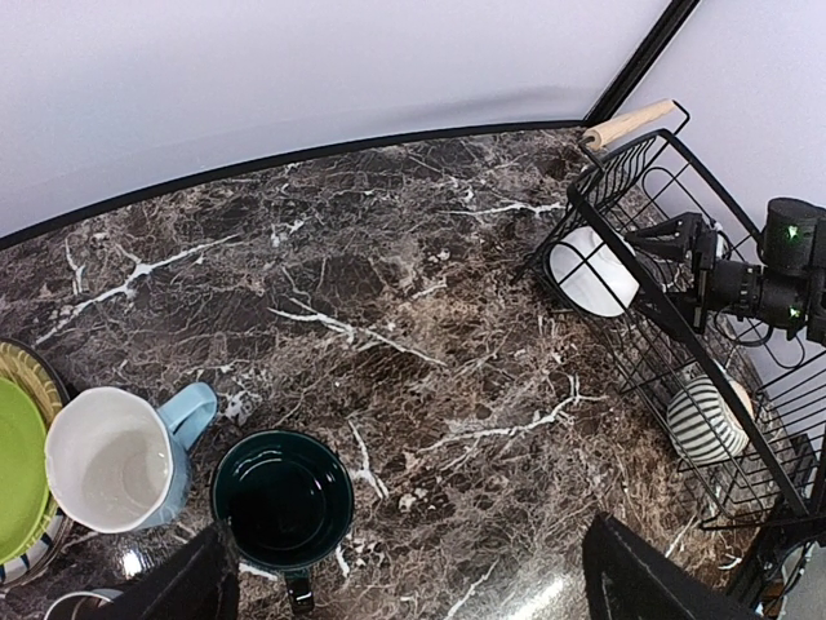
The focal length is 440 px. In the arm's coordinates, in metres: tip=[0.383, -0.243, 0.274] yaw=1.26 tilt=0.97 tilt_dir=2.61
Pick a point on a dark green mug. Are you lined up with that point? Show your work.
Dark green mug: at (282, 490)
Spot straight below the gripper: (319, 543)
Error right in the image ≈ -0.024 m
Error up in the image ≈ 0.039 m
Image right, in the arm's axes = (cos(yaw), sin(yaw)) = (cos(1.26), sin(1.26)) = (0.306, 0.952)
Image up, in the arm's axes = (-sin(yaw), cos(yaw)) = (-0.952, 0.306)
Move = error right · image right + error up · image up = -0.024 · (0.306, 0.952) + 0.039 · (-0.952, 0.306) = (-0.044, -0.011) m
Goal = tip + move = (0.383, -0.243) + (-0.044, -0.011) = (0.339, -0.254) m
Distance to move = √((-0.044)² + (-0.011)²) = 0.045 m
Lined up (within 0.02 m)? 0.045 ≥ 0.02, so no
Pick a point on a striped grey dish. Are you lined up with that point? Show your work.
Striped grey dish: at (706, 433)
Spot straight below the gripper: (319, 543)
Error right in the image ≈ 0.383 m
Error up in the image ≈ 0.075 m
Image right, in the arm's axes = (cos(yaw), sin(yaw)) = (cos(1.26), sin(1.26)) = (0.306, 0.952)
Image up, in the arm's axes = (-sin(yaw), cos(yaw)) = (-0.952, 0.306)
Move = error right · image right + error up · image up = 0.383 · (0.306, 0.952) + 0.075 · (-0.952, 0.306) = (0.046, 0.388) m
Goal = tip + move = (0.383, -0.243) + (0.046, 0.388) = (0.429, 0.145) m
Distance to move = √(0.046² + 0.388²) = 0.391 m
Lined up (within 0.02 m)? 0.391 ≥ 0.02, so no
